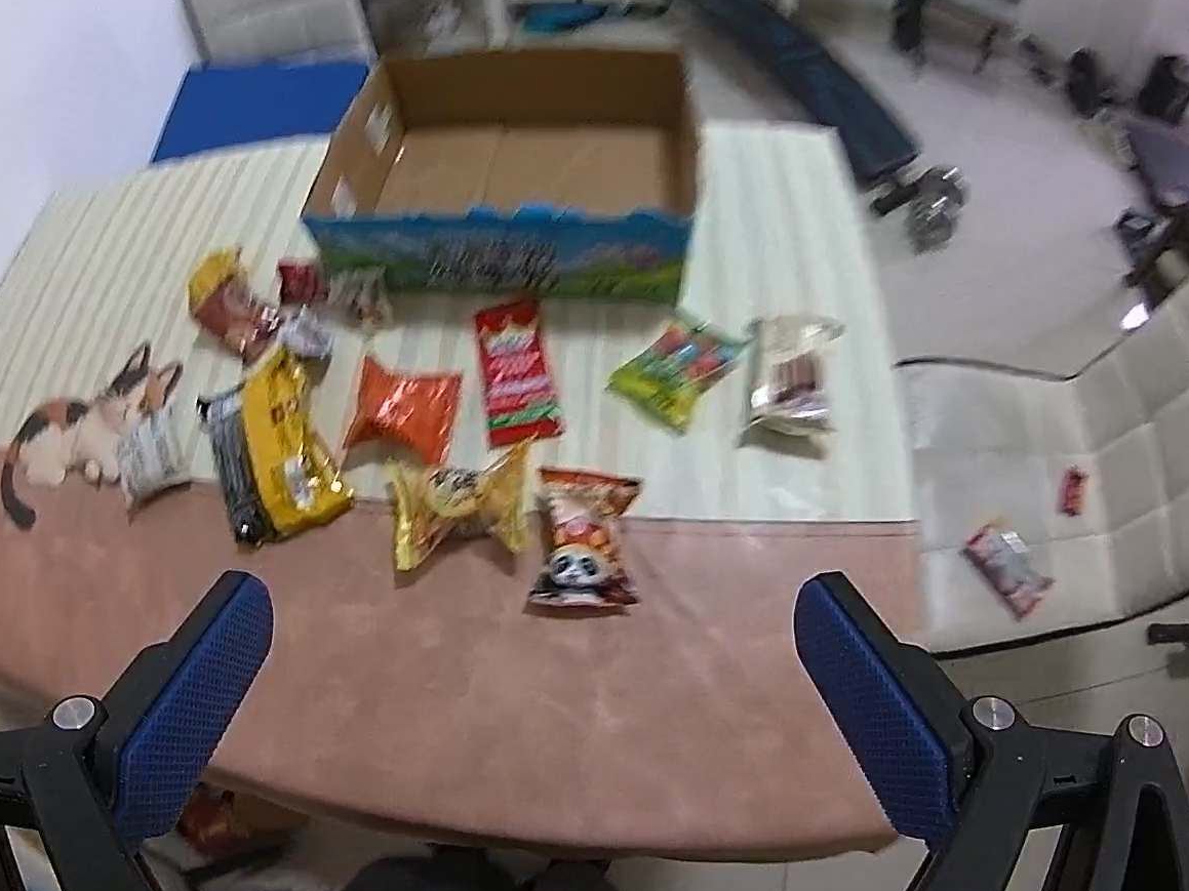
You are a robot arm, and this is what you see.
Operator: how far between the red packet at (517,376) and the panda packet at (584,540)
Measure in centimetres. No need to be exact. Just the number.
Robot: 16
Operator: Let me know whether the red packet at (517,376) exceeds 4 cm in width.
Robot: yep
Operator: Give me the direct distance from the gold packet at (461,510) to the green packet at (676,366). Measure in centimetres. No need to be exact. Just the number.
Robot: 23
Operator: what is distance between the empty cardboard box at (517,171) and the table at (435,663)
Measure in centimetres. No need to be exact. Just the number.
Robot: 52
